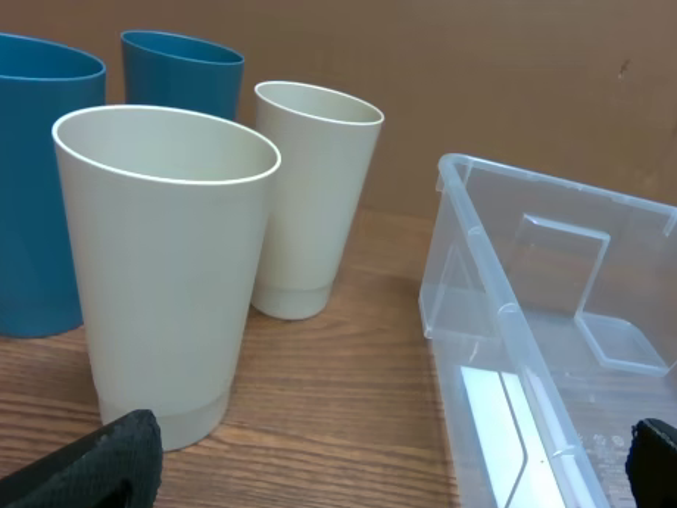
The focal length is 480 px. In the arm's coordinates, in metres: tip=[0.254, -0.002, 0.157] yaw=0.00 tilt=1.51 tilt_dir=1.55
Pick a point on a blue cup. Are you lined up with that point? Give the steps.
Blue cup: pixel (9, 81)
Going straight down, the gripper lands: below the picture
Error right in the picture ≈ -0.187 m
Error up in the picture ≈ 0.169 m
Picture right, in the arm's axes = (cos(yaw), sin(yaw)) = (cos(0.00), sin(0.00)) = (1.000, 0.000)
Picture up, in the arm's axes = (-sin(yaw), cos(yaw)) = (0.000, 1.000)
Move = error right × picture right + error up × picture up = -0.187 × (1.000, 0.000) + 0.169 × (0.000, 1.000) = (-0.187, 0.169) m
New position = tip + move = (0.254, -0.002) + (-0.187, 0.169) = (0.067, 0.167) m
Length of the move = √((-0.187)² + 0.169²) = 0.252 m
Lined up (within 0.02 m)? 0.252 ≥ 0.02, so no
